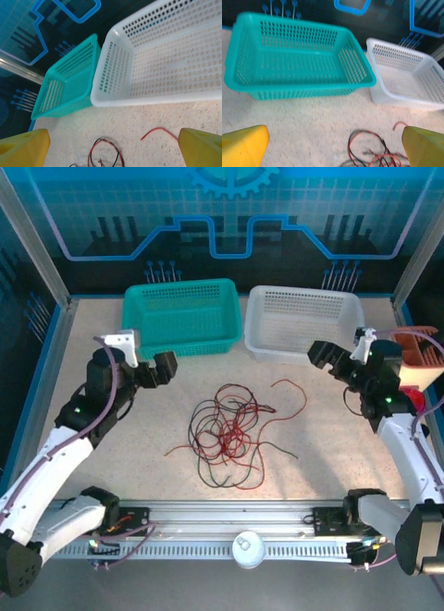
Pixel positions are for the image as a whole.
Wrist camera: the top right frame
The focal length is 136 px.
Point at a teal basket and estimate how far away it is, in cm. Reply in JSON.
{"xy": [301, 59], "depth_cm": 47.3}
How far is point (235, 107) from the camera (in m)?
0.318
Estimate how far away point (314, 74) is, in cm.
45.1
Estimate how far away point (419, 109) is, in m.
0.520
